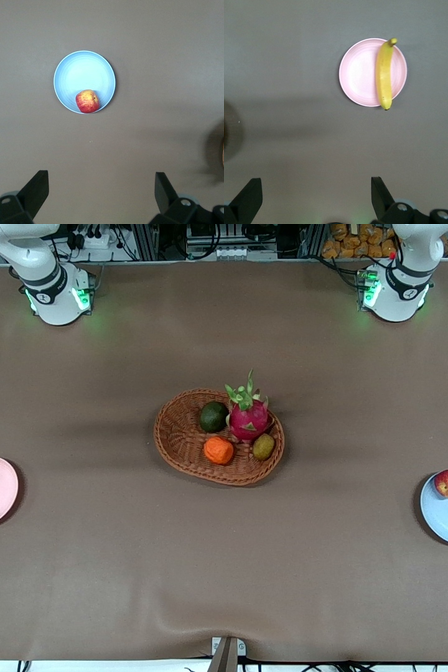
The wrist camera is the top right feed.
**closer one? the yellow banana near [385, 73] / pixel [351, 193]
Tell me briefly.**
the yellow banana near [385, 73]

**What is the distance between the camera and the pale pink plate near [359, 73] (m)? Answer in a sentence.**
I'd say 0.567 metres.

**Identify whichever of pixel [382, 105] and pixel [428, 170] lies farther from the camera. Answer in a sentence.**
Pixel [428, 170] is further away.

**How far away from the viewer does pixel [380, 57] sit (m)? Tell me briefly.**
About 0.519 metres.

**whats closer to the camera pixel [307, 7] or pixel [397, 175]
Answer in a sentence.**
That's pixel [307, 7].

